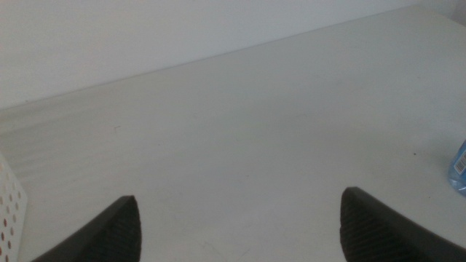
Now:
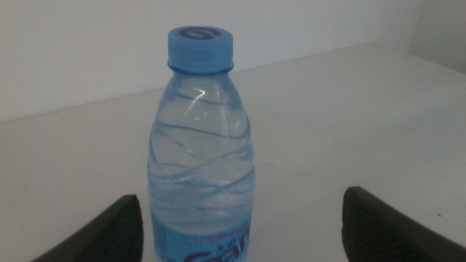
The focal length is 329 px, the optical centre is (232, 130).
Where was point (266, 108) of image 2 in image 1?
[310, 71]
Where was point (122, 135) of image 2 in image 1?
[205, 93]
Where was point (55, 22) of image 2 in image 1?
[159, 14]
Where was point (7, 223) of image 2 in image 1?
[149, 149]
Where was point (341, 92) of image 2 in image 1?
[377, 54]
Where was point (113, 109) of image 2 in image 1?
[196, 72]
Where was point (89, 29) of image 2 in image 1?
[181, 16]
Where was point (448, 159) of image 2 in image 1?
[446, 116]
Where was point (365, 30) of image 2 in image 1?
out of view
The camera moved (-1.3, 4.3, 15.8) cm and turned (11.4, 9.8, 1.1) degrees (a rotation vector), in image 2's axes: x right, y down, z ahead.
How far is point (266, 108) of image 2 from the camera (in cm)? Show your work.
In image 1: (310, 71)
Lens distortion: small
Corrected for the turn = (310, 71) rotated by (-11.4, -9.8, -1.1) degrees = (251, 137)
Parallax in y = 137 - 108 = 29 px
Pixels from centre = 137 - 130 = 7 px
Depth = (focal length * move down - pixels from centre * move ahead) / parallax = (329 * 4.3 - 7 * 15.8) / 29 = (1414.7 - 110.6) / 29 = 1304.1 / 29 = 45.0 cm
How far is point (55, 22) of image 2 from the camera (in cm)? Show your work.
In image 1: (159, 14)
Lens distortion: small
Corrected for the turn = (159, 14) rotated by (-11.4, -9.8, -1.1) degrees = (100, 82)
Parallax in y = 82 - 22 = 60 px
Pixels from centre = 82 - 130 = -48 px
Depth = (focal length * move down - pixels from centre * move ahead) / parallax = (329 * 4.3 - (-48) * 15.8) / 60 = (1414.7 - (-758.4)) / 60 = 2173.1 / 60 = 36.2 cm
